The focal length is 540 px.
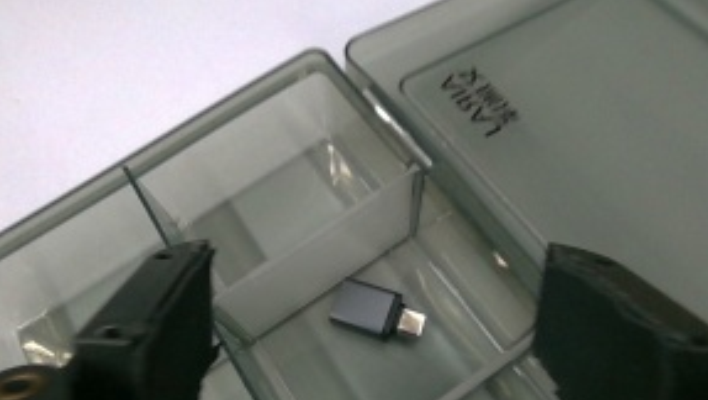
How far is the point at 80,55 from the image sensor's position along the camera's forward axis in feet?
0.713

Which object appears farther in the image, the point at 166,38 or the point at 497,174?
the point at 166,38

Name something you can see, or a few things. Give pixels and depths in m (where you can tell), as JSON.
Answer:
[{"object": "small dark USB adapter", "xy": [371, 312], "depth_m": 0.155}, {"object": "smoky clear compartment box", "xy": [35, 280]}]

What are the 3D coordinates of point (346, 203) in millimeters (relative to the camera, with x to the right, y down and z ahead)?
(-3, 1, 180)

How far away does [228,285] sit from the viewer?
170 millimetres

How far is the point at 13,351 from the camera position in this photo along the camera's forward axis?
16.2 cm

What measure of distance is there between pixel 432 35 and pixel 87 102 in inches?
5.24

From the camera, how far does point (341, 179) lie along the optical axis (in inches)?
7.24

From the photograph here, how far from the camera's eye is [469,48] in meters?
0.187

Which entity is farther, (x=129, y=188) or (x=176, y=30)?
(x=176, y=30)

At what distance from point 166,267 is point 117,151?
127 millimetres

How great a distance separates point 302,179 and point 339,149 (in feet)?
0.054

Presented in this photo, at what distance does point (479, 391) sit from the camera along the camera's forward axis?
0.149m

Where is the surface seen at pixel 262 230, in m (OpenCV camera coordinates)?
(-0.031, 0.010, 0.177)

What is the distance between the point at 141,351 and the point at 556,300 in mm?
68

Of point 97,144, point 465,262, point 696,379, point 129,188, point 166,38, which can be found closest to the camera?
point 696,379

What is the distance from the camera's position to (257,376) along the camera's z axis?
155mm

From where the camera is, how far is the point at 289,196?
18.2 cm
